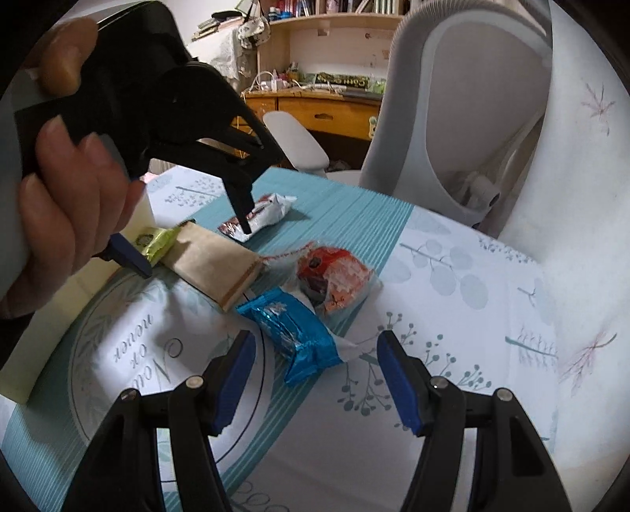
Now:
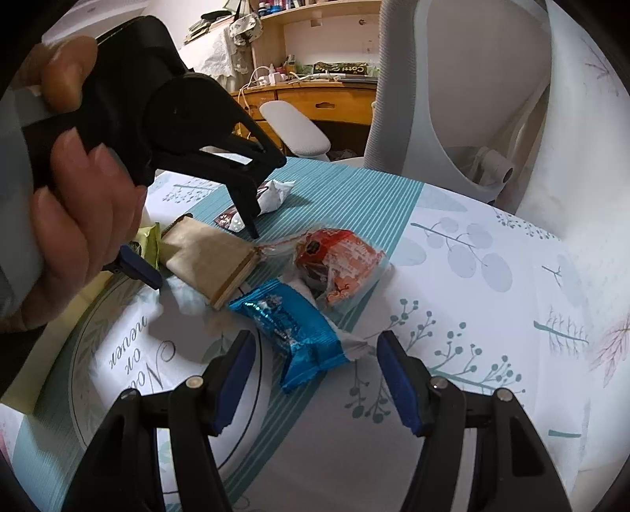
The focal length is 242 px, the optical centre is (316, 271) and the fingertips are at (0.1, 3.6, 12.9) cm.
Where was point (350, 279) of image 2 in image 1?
[345, 292]
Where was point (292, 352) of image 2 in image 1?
[296, 352]
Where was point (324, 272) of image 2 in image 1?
[324, 285]
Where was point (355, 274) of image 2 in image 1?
[350, 288]
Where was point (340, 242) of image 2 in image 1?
[339, 260]
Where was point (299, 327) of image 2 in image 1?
[302, 330]
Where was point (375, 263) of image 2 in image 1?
[366, 279]
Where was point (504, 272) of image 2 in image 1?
[481, 291]
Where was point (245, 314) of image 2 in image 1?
[252, 318]
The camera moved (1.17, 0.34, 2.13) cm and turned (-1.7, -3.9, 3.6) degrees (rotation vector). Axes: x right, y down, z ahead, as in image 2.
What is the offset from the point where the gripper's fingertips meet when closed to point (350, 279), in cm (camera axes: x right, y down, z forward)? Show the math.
Match in image 1: (345, 292)
Lens distortion: small
With the camera's turn undone = (345, 292) rotated by (1.7, 3.9, -3.6) degrees = (363, 283)
Disparity in x = 363 - 350 = 13 px
Pixels from centre = 363 - 316 = 47 px
Depth = (focal length * move right - pixels from centre * move ahead) / disparity = (242 * 1.17 - 47 * 2.13) / 13 = (283.14 - 100.11) / 13 = 183.03 / 13 = 14.1 cm
Right of the camera = (x - centre x) * depth / focal length = (350 - 316) * 14.1 / 242 = 2.0 cm
Down from the camera = (y - centre y) * depth / focal length = (279 - 271) * 14.1 / 242 = 0.5 cm
Offset = (right, down, depth) - fingertips = (2.0, 0.5, 14.1) - (0.1, 3.6, 12.9) = (1.9, -3.1, 1.2) cm
Is that point where the fingertips would close? no
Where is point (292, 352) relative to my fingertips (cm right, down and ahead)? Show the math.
Match in image 1: (296, 352)
Lens distortion: small
With the camera's turn undone = (296, 352) rotated by (1.7, 3.9, -3.6) degrees = (317, 344)
Disparity in x = 317 - 292 = 25 px
Pixels from centre = 317 - 316 = 1 px
Depth = (focal length * move right - pixels from centre * move ahead) / disparity = (242 * 1.17 - 1 * 2.13) / 25 = (283.14 - 2.13) / 25 = 281.01 / 25 = 11.2 cm
Right of the camera ≈ -1.2 cm
Down from the camera ≈ 4.0 cm
Offset = (right, down, depth) - fingertips = (-1.2, 4.0, 11.2) - (0.1, 3.6, 12.9) = (-1.3, 0.4, -1.7) cm
Is that point where the fingertips would close? yes
